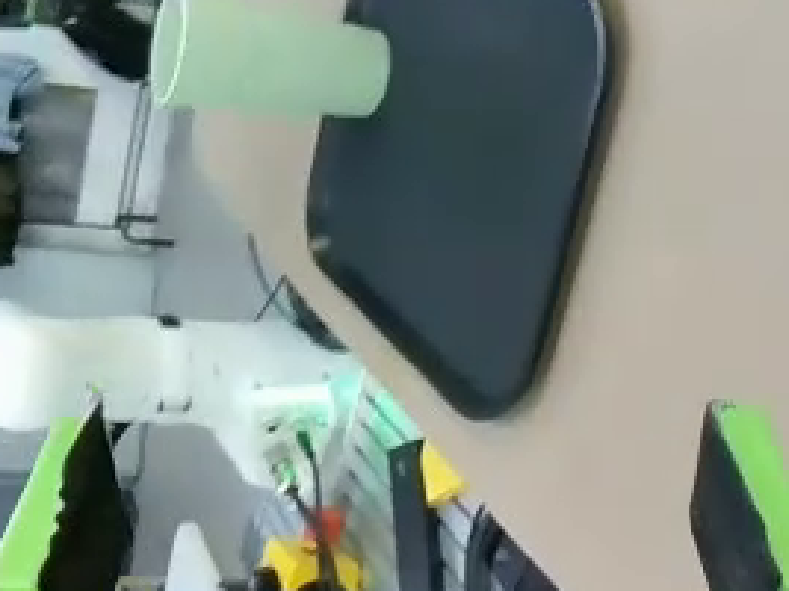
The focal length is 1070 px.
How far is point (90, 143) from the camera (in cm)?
437.4
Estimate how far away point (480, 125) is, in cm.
64.6
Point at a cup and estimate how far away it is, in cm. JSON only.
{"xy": [226, 51], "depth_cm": 70.1}
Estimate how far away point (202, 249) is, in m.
3.983
